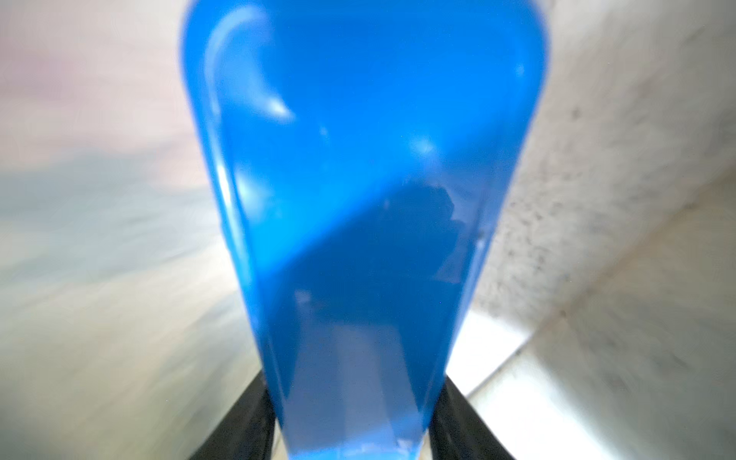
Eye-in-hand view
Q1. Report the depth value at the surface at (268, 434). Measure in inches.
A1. 3.3 inches

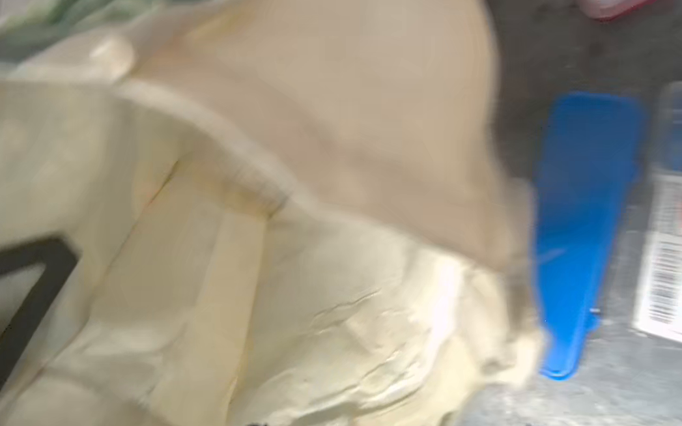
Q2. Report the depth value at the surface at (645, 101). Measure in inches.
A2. 8.9 inches

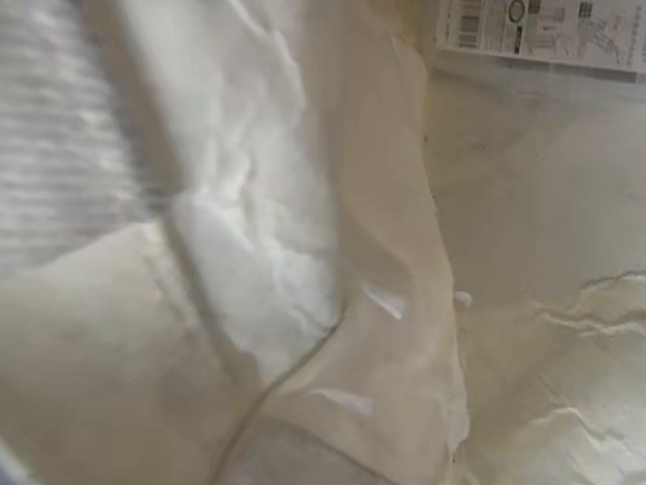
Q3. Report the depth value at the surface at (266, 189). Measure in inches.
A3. 3.8 inches

